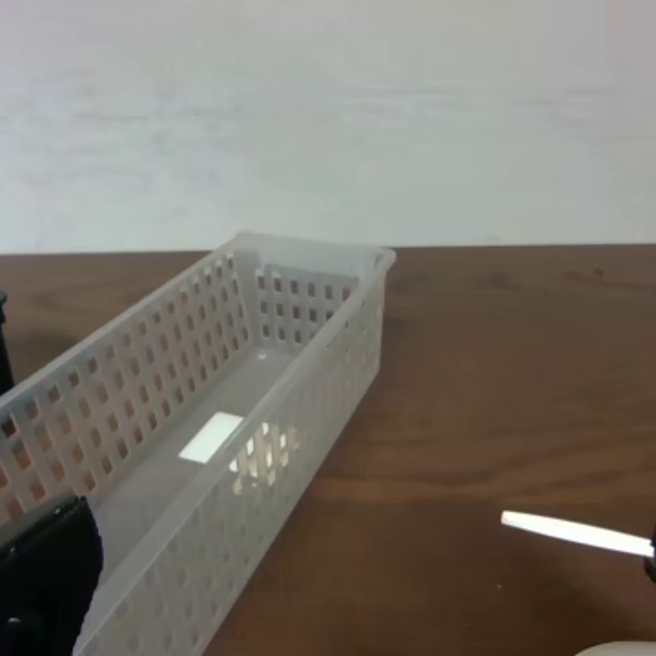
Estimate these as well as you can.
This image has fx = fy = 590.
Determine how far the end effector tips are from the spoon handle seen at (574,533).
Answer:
24.6 centimeters
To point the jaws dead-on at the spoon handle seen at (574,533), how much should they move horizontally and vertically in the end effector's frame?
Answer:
10.7 centimeters right and 15.2 centimeters down
